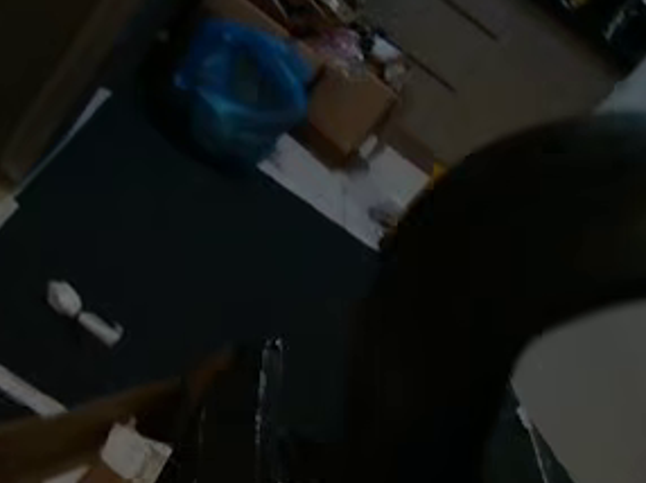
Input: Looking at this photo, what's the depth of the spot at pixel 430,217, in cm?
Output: 4.6
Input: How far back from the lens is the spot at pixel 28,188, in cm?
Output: 161.5
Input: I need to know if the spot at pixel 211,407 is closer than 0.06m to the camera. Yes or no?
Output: no
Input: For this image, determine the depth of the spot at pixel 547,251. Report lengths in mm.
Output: 41
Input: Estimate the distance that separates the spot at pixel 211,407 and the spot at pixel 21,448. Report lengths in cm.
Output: 94.6
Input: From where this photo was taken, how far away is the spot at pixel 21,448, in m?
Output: 0.963
